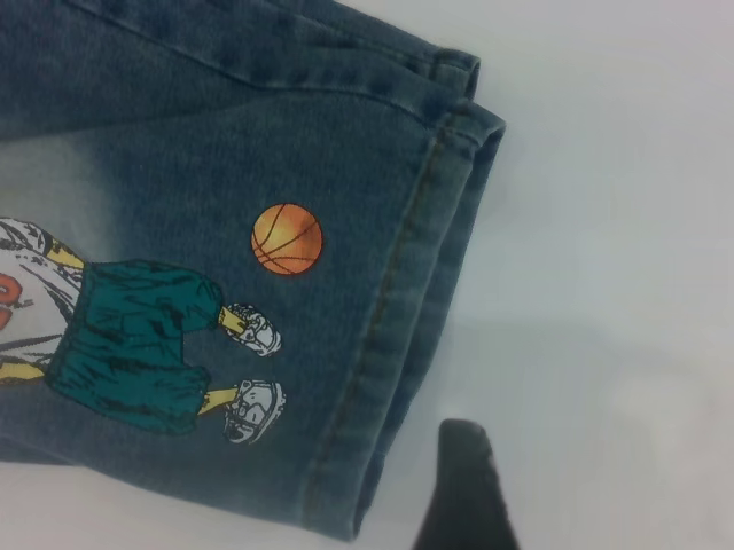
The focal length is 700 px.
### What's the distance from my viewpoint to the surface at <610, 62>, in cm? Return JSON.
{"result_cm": 31.4}

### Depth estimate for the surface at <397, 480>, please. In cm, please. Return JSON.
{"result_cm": 28.5}

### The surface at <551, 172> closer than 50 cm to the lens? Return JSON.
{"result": true}

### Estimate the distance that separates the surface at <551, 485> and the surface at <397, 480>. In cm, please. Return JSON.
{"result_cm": 6.3}

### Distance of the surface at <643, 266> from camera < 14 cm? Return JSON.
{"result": false}

